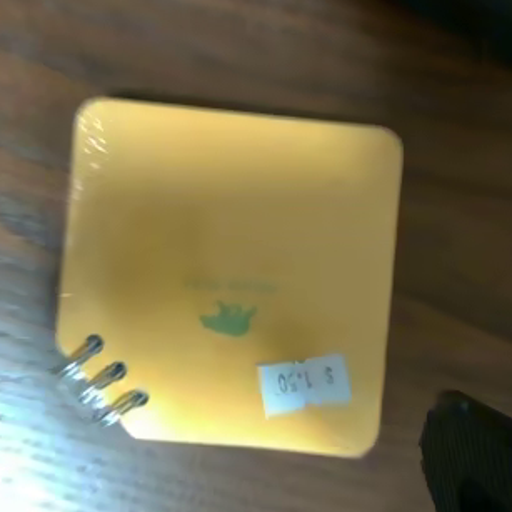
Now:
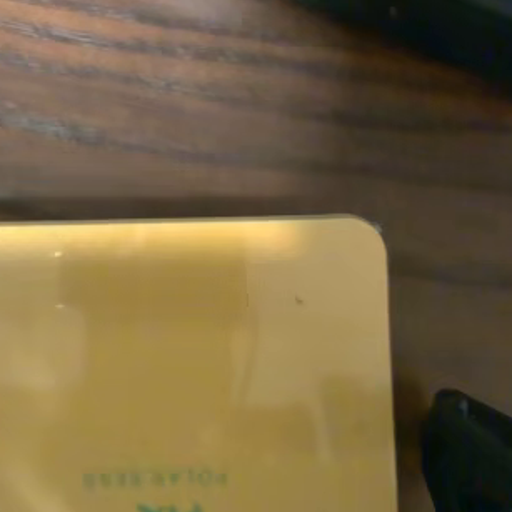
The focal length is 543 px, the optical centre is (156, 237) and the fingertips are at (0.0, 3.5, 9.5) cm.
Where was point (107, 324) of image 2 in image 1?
[211, 179]
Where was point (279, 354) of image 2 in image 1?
[322, 214]
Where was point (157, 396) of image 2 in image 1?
[237, 231]
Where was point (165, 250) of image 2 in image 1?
[255, 135]
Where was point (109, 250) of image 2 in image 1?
[217, 130]
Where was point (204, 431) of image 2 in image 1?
[265, 258]
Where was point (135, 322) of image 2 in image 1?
[230, 180]
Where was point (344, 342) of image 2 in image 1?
[365, 212]
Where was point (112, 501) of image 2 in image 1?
[200, 297]
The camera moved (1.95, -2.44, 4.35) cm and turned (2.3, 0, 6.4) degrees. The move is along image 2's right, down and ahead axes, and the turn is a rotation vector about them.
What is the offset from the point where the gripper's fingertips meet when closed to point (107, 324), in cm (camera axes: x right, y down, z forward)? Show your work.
Match in image 1: (211, 179)
Lens distortion: small
With the camera's turn undone = (211, 179) rotated by (-2.3, 0, -6.4) degrees = (205, 195)
Disparity in y = 195 - 324 = -129 px
Pixels from centre = 195 - 237 = -42 px
Depth = (focal length * move down - pixels from centre * move ahead) / disparity = (543 * (-2.44) - (-42) * 4.35) / (-129) = (-1324.92 - (-182.7)) / (-129) = -1142.22 / (-129) = 8.9 cm
Right of the camera = (x - centre x) * depth / focal length = (107 - 156) * 8.9 / 543 = -0.8 cm
Down from the camera = (y - centre y) * depth / focal length = (324 - 237) * 8.9 / 543 = 1.4 cm
From the fingertips = (right, down, depth) - fingertips = (-0.8, 1.4, 8.9) - (0.0, 3.5, 9.5) = (-0.8, -2.1, -0.6) cm
If I closed now, would that point be between the fingertips? no
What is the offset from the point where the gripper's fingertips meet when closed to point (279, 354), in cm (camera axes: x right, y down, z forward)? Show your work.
Match in image 1: (322, 214)
Lens distortion: small
With the camera's turn undone = (322, 214) rotated by (-2.3, 0, -6.4) degrees = (319, 217)
Disparity in y = 217 - 354 = -137 px
Pixels from centre = 217 - 237 = -20 px
Depth = (focal length * move down - pixels from centre * move ahead) / disparity = (543 * (-2.44) - (-20) * 4.35) / (-137) = (-1324.92 - (-87)) / (-137) = -1237.92 / (-137) = 9.0 cm
Right of the camera = (x - centre x) * depth / focal length = (279 - 156) * 9.0 / 543 = 2.0 cm
Down from the camera = (y - centre y) * depth / focal length = (354 - 237) * 9.0 / 543 = 1.9 cm
From the fingertips = (right, down, depth) - fingertips = (2.0, 1.9, 9.0) - (0.0, 3.5, 9.5) = (2.0, -1.6, -0.5) cm
If I closed now, would that point be between the fingertips? maybe
